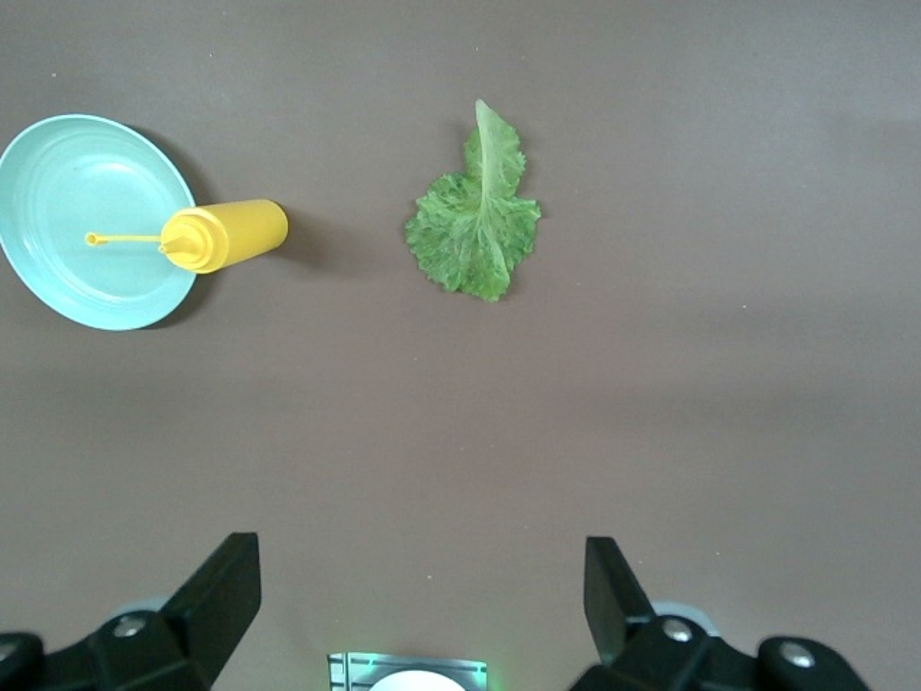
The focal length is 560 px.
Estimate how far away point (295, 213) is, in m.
0.531
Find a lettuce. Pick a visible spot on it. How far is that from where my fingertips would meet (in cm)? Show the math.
Where the fingertips would meet: pixel (427, 551), depth ≈ 16.4 cm
Lettuce: pixel (475, 231), depth ≈ 51.2 cm
Ahead = object depth − fingertip depth = 51.2 − 16.4 = 34.8 cm
Right of the fingertips ≈ 2.1 cm
Down from the fingertips ≈ -16.7 cm
Distance = √(ahead² + right² + down²) = √(34.8² + 2.1² + (-16.7)²) = 38.7 cm
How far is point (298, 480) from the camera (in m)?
0.618
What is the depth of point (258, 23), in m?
0.483
